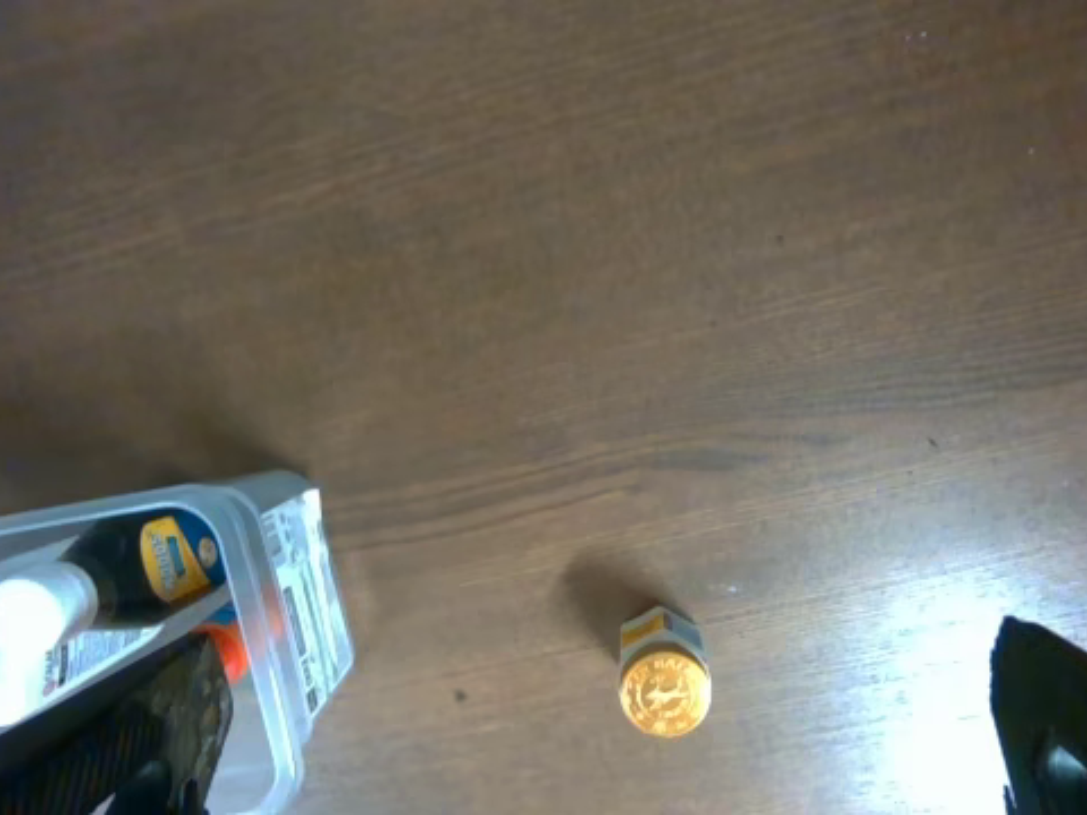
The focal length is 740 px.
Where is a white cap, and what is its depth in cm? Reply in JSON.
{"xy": [39, 610], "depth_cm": 25.6}
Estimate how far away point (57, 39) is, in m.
0.355
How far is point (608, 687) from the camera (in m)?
0.369
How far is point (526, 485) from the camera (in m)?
0.361
